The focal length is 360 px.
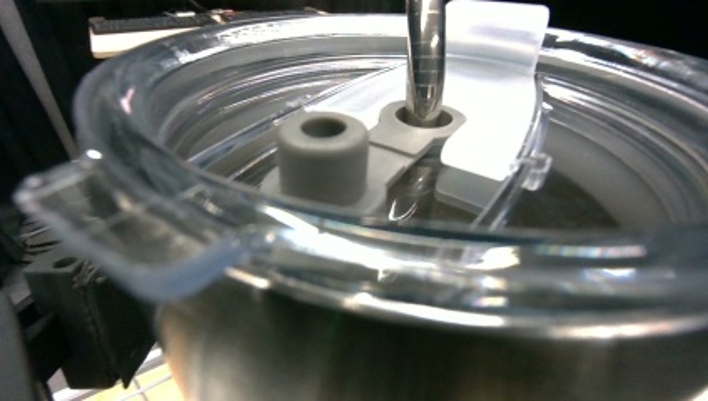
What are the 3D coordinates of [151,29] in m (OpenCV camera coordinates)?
(-0.723, -0.611, 1.279)

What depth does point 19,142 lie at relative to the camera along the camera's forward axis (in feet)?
5.008

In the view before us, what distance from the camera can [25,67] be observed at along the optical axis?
1.459 m

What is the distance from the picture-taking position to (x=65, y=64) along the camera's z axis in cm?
147.5

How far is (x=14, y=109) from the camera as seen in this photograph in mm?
1477

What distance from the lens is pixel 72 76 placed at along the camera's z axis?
59.15 inches

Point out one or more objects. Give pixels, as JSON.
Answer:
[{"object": "clear lid", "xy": [249, 226]}, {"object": "cup", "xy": [433, 335]}]

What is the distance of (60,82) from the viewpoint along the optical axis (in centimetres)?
149.7

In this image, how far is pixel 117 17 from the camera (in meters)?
1.437

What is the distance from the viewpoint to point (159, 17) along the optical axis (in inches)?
55.89

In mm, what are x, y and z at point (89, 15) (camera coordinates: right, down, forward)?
(-1057, -738, 1435)
